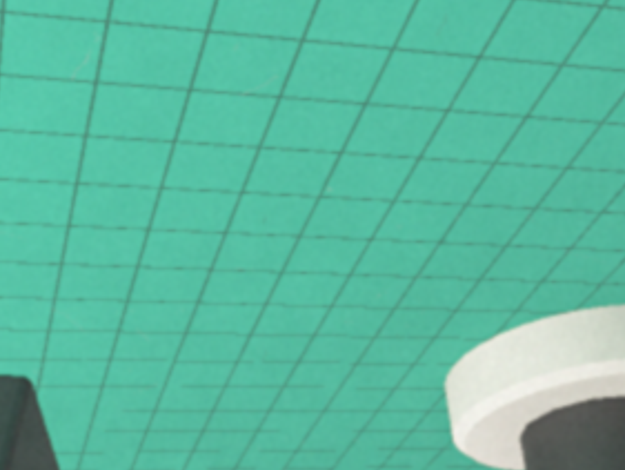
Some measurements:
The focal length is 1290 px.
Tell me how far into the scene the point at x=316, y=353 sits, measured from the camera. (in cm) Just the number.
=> 38.1
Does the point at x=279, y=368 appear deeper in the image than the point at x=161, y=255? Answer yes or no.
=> yes
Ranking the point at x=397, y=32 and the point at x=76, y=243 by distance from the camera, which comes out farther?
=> point at x=76, y=243
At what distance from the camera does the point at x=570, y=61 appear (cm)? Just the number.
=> 26.6
